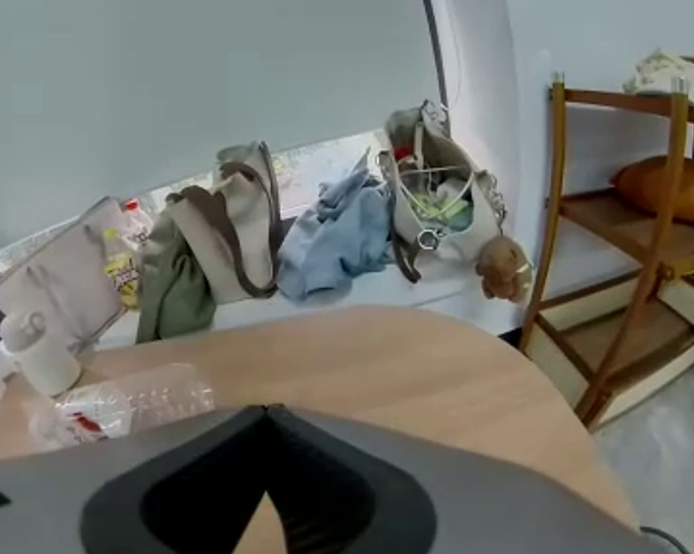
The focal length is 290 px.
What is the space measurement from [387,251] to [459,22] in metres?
0.516

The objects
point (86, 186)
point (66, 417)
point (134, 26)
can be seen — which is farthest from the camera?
point (86, 186)

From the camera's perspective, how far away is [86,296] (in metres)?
0.452

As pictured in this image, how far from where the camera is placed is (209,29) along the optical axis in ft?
1.445

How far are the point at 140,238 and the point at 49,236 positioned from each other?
1.077 feet

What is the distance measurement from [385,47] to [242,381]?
0.703 m

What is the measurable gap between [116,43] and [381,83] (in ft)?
1.941

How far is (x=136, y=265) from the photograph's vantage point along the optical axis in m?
0.503

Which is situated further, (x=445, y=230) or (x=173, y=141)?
(x=173, y=141)

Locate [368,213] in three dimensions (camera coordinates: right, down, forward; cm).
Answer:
(4.1, -11.7, 54.6)

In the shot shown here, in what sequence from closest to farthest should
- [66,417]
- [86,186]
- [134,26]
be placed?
[66,417] → [134,26] → [86,186]

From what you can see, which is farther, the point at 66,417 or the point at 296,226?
the point at 296,226

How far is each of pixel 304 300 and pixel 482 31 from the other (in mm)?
619

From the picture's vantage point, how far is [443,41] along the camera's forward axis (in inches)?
22.68

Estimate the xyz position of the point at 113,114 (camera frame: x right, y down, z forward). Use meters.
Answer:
(-0.495, -0.369, 0.455)

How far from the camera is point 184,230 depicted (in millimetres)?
435

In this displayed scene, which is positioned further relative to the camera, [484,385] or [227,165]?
[227,165]

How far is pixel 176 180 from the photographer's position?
57.2cm

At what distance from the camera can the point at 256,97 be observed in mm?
538

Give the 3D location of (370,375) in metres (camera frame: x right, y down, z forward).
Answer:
(0.026, 0.100, 0.298)

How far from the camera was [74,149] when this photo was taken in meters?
0.456

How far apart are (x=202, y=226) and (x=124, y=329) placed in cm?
31.5

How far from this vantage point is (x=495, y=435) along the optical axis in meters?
0.227
